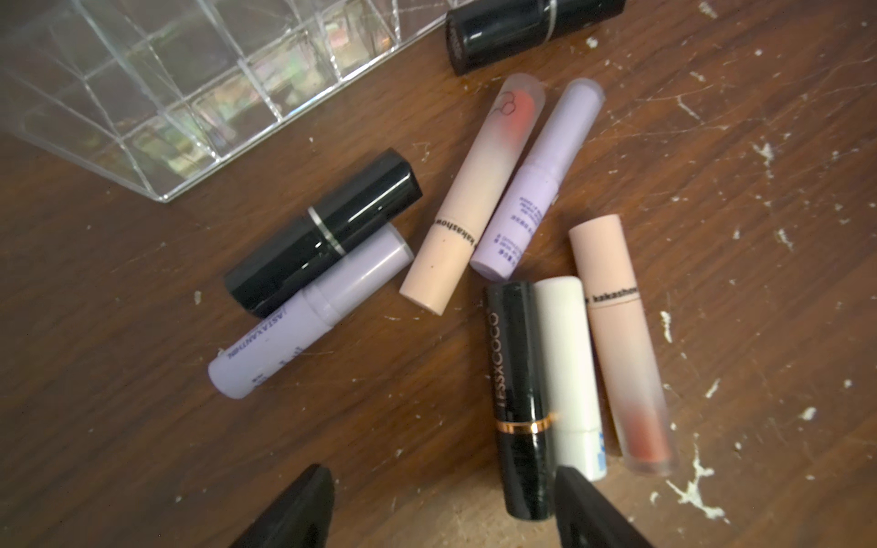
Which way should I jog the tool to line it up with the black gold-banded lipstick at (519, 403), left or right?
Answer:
Right
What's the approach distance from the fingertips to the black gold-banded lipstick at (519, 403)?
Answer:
21 mm
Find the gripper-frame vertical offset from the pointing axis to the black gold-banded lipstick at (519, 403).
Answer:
Up by 6 mm
